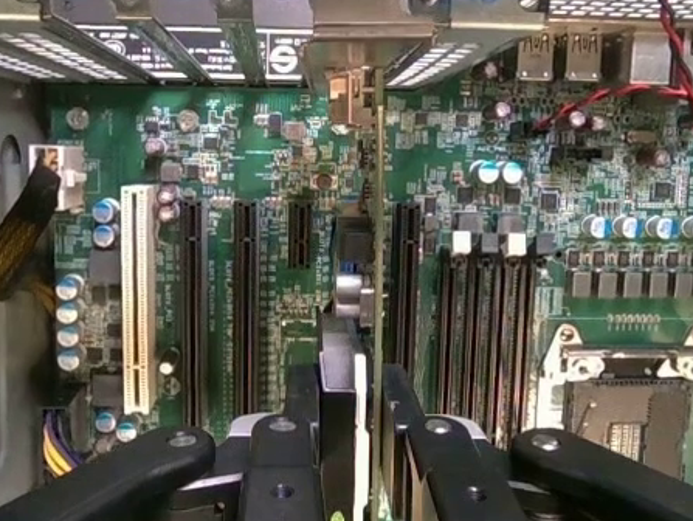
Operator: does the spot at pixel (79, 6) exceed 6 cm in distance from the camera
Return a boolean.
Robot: True
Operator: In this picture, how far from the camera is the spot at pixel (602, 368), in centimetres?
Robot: 25.6 cm.
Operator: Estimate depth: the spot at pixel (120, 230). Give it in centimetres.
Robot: 22.7 cm.
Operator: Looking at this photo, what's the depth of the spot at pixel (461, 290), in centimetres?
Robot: 24.4 cm.
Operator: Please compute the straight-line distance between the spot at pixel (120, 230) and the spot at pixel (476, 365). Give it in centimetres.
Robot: 14.9 cm.
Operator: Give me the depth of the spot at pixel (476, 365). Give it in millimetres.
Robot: 250 mm.
